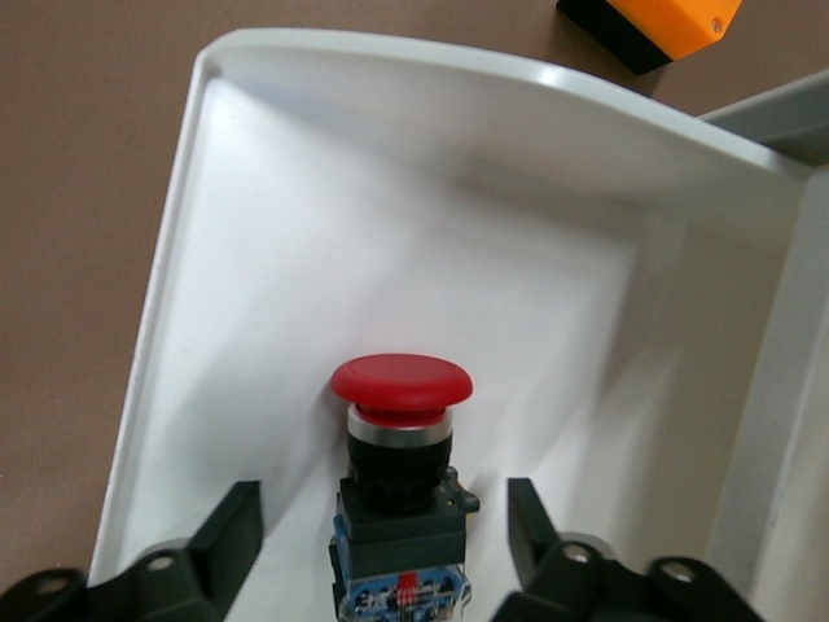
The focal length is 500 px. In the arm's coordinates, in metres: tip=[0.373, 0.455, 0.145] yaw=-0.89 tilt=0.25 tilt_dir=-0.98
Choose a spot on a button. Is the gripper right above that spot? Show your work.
Button: at (399, 428)
Where the gripper would land: (384, 495)
Error right in the image ≈ -0.002 m
Error up in the image ≈ 0.035 m
Image right, in the arm's axes = (cos(yaw), sin(yaw)) = (cos(-0.89), sin(-0.89)) = (0.629, -0.777)
Image up, in the arm's axes = (-sin(yaw), cos(yaw)) = (0.777, 0.629)
Move = error right × image right + error up × image up = -0.002 × (0.629, -0.777) + 0.035 × (0.777, 0.629) = (0.026, 0.024) m
Target = tip + move = (0.373, 0.455) + (0.026, 0.024) = (0.399, 0.479) m
Distance to move = √(0.026² + 0.024²) = 0.035 m
Lined up (within 0.02 m)? 0.035 ≥ 0.02, so no
